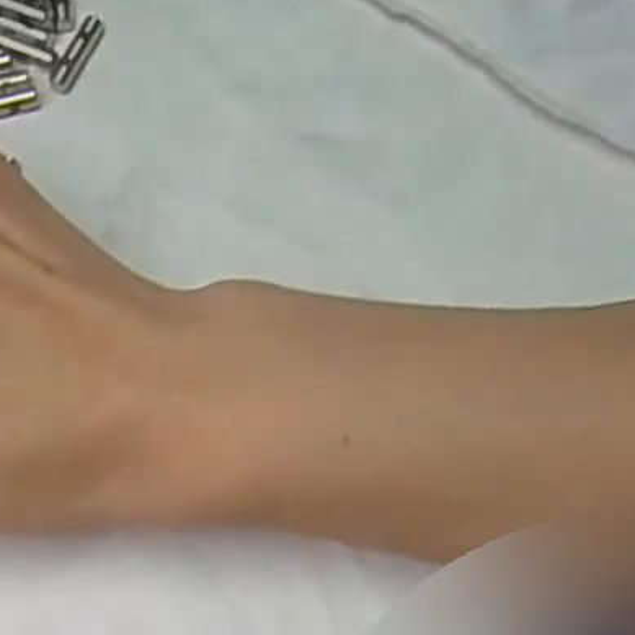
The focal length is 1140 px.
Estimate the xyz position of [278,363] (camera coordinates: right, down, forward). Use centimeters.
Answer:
(-0.7, 0.9, 21.2)

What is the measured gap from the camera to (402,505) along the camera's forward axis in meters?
0.21

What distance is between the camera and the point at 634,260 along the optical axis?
10.58 inches

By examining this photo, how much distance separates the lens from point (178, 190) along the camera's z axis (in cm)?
26.6

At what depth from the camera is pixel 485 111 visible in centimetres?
27.8

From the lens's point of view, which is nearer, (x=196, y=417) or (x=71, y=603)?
(x=196, y=417)

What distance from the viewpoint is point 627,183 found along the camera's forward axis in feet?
0.89

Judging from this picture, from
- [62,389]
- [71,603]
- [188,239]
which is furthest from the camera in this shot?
[188,239]

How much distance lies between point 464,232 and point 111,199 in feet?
0.27

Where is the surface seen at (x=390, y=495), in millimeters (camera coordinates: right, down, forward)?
(13, 33, 211)

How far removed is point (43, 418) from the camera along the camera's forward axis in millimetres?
202

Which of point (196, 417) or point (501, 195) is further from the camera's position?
point (501, 195)

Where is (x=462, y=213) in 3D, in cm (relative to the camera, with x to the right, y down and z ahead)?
(3.2, -2.3, 27.1)

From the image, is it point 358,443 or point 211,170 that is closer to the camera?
point 358,443

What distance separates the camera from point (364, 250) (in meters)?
0.27

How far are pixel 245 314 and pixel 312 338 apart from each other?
14 millimetres

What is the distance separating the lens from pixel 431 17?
28.5 centimetres

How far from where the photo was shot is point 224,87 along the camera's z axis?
0.28 metres

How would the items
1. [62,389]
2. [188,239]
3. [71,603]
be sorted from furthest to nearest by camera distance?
[188,239], [71,603], [62,389]

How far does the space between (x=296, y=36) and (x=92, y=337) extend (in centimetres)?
11.0

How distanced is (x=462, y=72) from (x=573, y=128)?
2.8cm

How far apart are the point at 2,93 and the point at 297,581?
13.5 centimetres

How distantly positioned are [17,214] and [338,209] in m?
0.08
